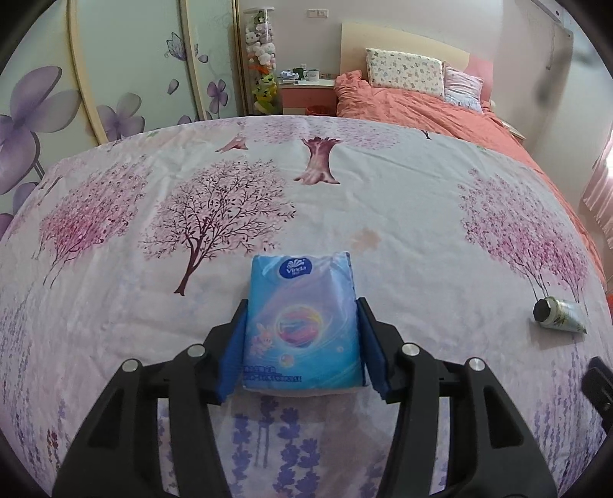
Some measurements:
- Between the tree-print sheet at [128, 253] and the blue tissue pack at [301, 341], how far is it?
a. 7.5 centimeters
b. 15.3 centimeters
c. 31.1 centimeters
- b. 15.3 centimeters
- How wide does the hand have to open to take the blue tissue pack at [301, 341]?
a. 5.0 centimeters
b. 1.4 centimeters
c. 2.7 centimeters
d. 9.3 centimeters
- a. 5.0 centimeters
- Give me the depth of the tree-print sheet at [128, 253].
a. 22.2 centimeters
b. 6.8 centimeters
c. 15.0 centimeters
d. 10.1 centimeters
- c. 15.0 centimeters
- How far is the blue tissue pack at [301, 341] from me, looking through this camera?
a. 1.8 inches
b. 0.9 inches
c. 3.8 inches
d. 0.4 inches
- c. 3.8 inches
